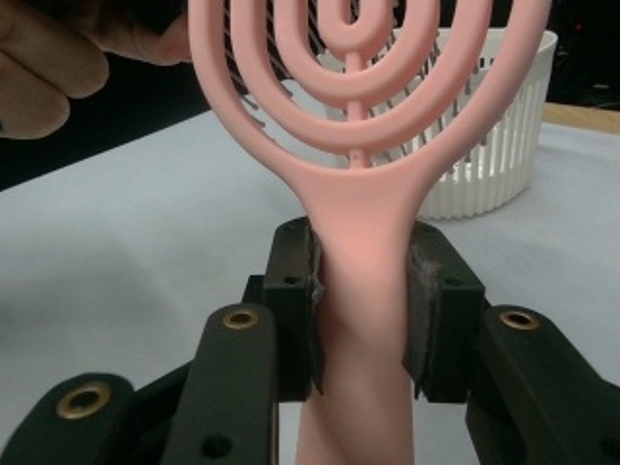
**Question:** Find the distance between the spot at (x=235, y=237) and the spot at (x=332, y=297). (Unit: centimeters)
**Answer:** around 24.4 centimeters

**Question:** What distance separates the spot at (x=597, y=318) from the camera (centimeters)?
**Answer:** around 20.3 centimeters

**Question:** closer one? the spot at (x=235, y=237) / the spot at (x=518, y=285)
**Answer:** the spot at (x=518, y=285)

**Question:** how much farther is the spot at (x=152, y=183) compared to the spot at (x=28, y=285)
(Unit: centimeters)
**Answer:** around 11.4 centimeters

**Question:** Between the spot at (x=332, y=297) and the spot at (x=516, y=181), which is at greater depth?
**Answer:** the spot at (x=516, y=181)

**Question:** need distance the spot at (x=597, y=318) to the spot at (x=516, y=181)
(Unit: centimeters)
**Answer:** around 11.1 centimeters

